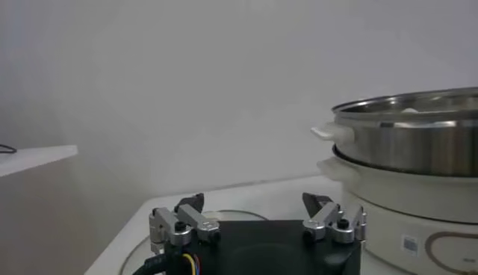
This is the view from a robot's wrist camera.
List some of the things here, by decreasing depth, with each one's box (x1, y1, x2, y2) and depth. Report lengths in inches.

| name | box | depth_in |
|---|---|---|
| white shelf | [0, 146, 78, 176] | 15.8 |
| white electric steamer pot | [311, 88, 478, 275] | 10.8 |
| stainless steel steamer basket | [312, 87, 478, 177] | 10.1 |

